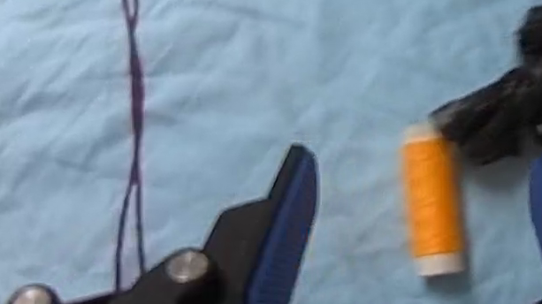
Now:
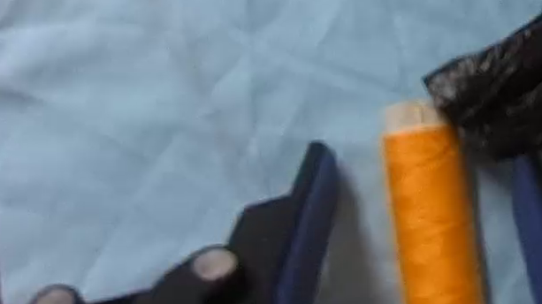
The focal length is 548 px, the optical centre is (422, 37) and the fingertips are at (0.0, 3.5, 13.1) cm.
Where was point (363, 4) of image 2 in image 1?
[393, 67]
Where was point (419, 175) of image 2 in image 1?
[423, 166]
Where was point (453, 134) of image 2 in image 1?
[445, 144]
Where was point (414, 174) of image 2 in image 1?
[420, 166]
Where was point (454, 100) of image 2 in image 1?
[448, 125]
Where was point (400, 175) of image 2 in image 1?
[413, 167]
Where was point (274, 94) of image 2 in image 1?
[338, 121]
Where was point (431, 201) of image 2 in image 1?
[429, 182]
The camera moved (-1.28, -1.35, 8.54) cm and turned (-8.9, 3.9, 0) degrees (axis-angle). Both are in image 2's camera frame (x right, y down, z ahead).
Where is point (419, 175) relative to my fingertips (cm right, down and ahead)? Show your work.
Same point in image 1: (423, 166)
Lens distortion: small
Without the rotation = (423, 166) rotated by (8.9, -3.9, 0) degrees = (386, 79)
Parallax in y = 79 - 175 = -96 px
Pixels from centre = 79 - 37 = 42 px
Depth = (focal length * move down - pixels from centre * move ahead) / parallax = (548 * (-1.35) - 42 * 8.54) / (-96) = (-739.8 - 358.68) / (-96) = -1098.48 / (-96) = 11.4 cm
Right of the camera = (x - centre x) * depth / focal length = (419 - 422) * 11.4 / 548 = -0.1 cm
Down from the camera = (y - centre y) * depth / focal length = (175 - 37) * 11.4 / 548 = 2.9 cm
Offset = (right, down, depth) - fingertips = (-0.1, 2.9, 11.4) - (0.0, 3.5, 13.1) = (-0.1, -0.6, -1.7) cm
If I closed now, would that point be between the fingertips? yes
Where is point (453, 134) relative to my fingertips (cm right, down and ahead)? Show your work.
Same point in image 1: (445, 144)
Lens distortion: small
Without the rotation = (445, 144) rotated by (8.9, -3.9, 0) degrees = (408, 57)
Parallax in y = 57 - 134 = -77 px
Pixels from centre = 57 - 37 = 20 px
Depth = (focal length * move down - pixels from centre * move ahead) / parallax = (548 * (-1.35) - 20 * 8.54) / (-77) = (-739.8 - 170.8) / (-77) = -910.6 / (-77) = 11.8 cm
Right of the camera = (x - centre x) * depth / focal length = (453 - 422) * 11.8 / 548 = 0.7 cm
Down from the camera = (y - centre y) * depth / focal length = (134 - 37) * 11.8 / 548 = 2.1 cm
Offset = (right, down, depth) - fingertips = (0.7, 2.1, 11.8) - (0.0, 3.5, 13.1) = (0.7, -1.4, -1.3) cm
If I closed now, would that point be between the fingertips? maybe
